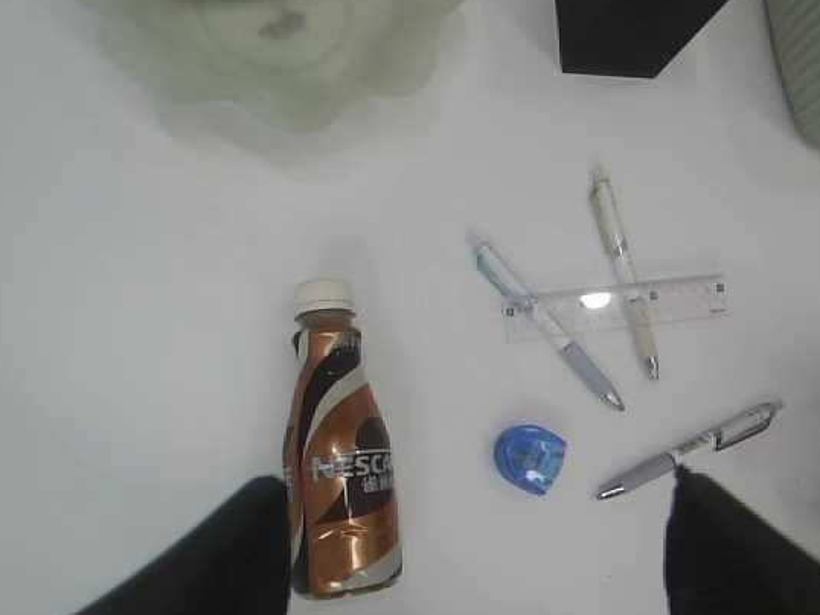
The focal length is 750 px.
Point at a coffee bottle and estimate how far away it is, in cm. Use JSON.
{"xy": [340, 449], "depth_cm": 37.7}
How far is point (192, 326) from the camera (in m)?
0.423
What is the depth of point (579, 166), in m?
0.505
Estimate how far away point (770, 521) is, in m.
0.493
